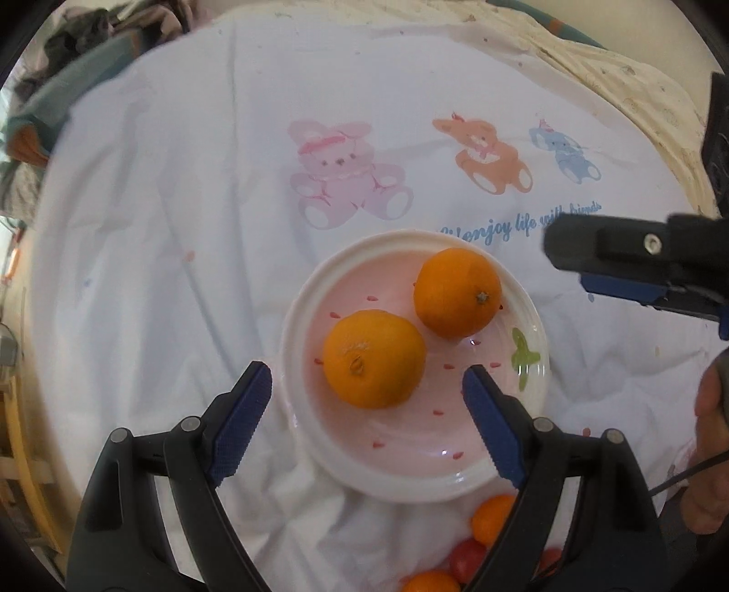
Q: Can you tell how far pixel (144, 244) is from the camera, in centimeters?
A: 20 centimeters.
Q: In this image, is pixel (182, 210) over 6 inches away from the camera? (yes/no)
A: Yes.
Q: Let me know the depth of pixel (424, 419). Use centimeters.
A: 18 centimeters.
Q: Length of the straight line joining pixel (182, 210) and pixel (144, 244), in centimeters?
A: 5 centimeters.
